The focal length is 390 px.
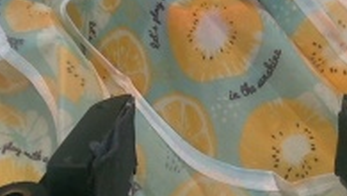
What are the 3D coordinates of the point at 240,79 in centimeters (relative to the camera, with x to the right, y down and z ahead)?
(3.1, -0.8, 17.5)

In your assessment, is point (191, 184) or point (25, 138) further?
point (25, 138)

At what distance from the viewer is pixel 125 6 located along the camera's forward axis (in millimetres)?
208

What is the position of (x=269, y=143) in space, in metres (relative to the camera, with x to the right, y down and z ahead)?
(0.042, 0.020, 0.165)

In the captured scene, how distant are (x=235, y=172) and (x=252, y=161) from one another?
0.43 inches

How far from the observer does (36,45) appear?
211mm

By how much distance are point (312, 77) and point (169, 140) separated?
6.9 centimetres

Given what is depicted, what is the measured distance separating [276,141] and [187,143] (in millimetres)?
39

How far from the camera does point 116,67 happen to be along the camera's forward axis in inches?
8.18

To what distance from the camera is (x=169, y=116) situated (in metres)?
0.186

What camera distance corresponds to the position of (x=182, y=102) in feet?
0.602

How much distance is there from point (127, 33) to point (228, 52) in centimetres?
5.9

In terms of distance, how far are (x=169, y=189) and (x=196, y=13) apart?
3.27 inches

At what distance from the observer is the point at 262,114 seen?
169 millimetres

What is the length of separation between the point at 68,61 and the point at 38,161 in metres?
0.053

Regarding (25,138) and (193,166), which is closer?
(193,166)

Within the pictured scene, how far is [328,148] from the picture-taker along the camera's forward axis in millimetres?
162

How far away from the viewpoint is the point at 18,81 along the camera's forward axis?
0.216 m

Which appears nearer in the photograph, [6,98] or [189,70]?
[189,70]

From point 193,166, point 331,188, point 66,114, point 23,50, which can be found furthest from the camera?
point 23,50

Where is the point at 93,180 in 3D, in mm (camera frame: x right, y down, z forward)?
(-14, 15, 71)

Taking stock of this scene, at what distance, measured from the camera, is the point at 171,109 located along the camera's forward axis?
186 mm

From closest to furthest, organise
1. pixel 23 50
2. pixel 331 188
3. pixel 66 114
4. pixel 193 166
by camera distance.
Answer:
pixel 331 188 → pixel 193 166 → pixel 66 114 → pixel 23 50
